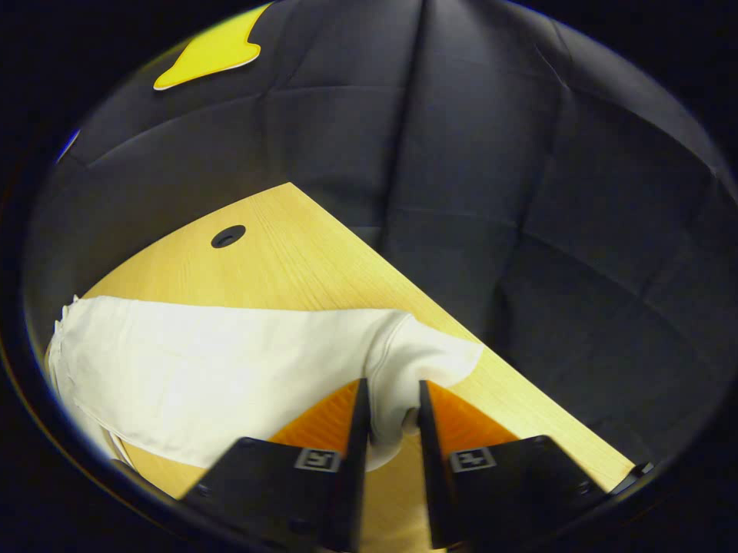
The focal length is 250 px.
Q: Depth-wise, pixel (565, 399) or pixel (457, 337): which comes first?
[A] pixel (457, 337)
[B] pixel (565, 399)
A: A
Q: What is the direct line distance between pixel (385, 200) and pixel (250, 364)?
[A] 931 mm
[B] 450 mm
[C] 218 mm
[D] 105 mm
A: B
Q: please estimate depth for pixel (250, 364)
[A] 263 mm
[B] 153 mm
A: B
Q: Okay, pixel (463, 244) versus pixel (294, 367): which one's closer to the camera?
[A] pixel (463, 244)
[B] pixel (294, 367)
A: B
Q: which one is more distant pixel (385, 200) or pixel (546, 236)
[A] pixel (546, 236)
[B] pixel (385, 200)
A: B
